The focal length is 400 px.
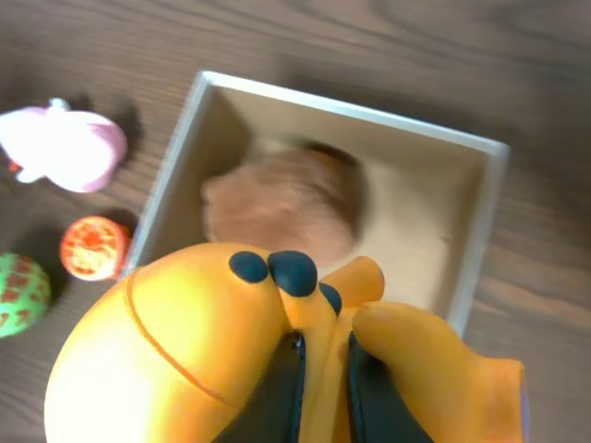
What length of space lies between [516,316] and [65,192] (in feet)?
1.301

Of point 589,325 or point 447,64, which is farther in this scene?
point 447,64

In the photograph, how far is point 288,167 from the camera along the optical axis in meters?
0.258

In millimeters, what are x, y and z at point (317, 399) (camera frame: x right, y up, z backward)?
(5, -36, -81)

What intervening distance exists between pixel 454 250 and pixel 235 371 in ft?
0.765

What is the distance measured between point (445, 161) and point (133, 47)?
316mm

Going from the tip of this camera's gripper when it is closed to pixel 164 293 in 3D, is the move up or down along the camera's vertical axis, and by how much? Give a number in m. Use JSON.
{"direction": "up", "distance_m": 0.018}

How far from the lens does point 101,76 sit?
1.295 ft

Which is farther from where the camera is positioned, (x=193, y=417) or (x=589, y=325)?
(x=589, y=325)

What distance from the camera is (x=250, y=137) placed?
1.090 feet

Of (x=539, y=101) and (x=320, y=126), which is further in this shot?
(x=539, y=101)

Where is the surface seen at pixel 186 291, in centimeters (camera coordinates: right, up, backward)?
(-2.4, -1.6, -9.2)

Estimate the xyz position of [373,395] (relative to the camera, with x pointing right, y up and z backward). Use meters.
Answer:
(0.013, -0.028, -0.064)

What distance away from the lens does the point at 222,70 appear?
0.370 m

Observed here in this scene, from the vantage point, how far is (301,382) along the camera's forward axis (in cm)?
7.4

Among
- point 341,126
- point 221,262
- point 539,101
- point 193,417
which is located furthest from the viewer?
point 539,101

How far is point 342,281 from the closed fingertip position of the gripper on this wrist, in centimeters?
2.9

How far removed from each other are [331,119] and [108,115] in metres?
0.238

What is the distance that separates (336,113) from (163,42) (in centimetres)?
23.4

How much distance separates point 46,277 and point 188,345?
1.059 feet

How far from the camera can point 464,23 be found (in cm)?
33.3

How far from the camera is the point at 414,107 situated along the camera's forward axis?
1.076 feet

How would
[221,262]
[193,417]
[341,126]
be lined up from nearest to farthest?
[193,417] < [221,262] < [341,126]

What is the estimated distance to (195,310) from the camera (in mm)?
88

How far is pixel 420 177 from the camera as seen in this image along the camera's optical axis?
0.309m

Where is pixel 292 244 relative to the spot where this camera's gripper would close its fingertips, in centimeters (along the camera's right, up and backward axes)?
(-0.8, 2.0, -16.9)

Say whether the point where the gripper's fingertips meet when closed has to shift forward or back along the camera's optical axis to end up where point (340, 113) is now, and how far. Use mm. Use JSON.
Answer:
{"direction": "forward", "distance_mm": 148}
